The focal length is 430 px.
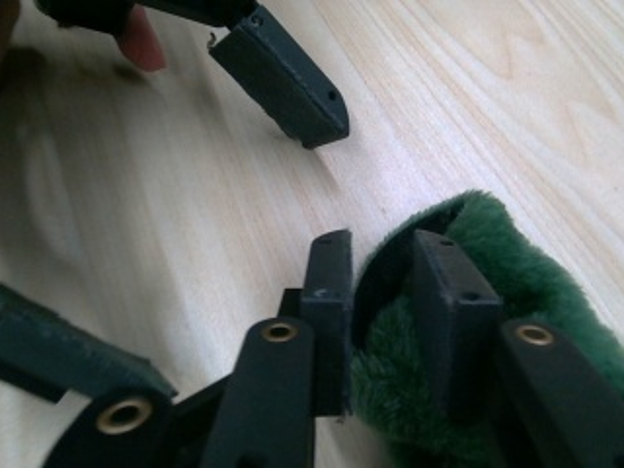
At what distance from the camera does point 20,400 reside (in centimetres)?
11.3

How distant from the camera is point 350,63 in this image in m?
0.15

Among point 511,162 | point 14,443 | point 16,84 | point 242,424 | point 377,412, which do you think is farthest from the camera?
point 16,84

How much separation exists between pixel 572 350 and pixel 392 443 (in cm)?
5.3

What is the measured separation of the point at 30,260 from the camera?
0.13m

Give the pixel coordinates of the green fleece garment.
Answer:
[509,293]

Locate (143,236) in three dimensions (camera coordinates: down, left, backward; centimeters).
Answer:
(0.1, 5.0, -13.1)

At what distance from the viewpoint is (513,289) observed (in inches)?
3.12

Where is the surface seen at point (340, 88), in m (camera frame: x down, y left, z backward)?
(-0.051, -0.010, -0.150)

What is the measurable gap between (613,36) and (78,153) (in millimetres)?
198

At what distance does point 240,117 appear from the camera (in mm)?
147

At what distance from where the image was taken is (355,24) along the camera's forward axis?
0.16 metres

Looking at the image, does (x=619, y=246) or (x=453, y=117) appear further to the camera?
(x=453, y=117)

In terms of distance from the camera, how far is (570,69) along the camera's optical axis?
0.15m

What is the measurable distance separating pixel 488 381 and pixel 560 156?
0.10m

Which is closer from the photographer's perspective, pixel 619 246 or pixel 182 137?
pixel 619 246

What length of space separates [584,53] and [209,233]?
5.85 inches

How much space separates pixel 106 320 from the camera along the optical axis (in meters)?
0.12
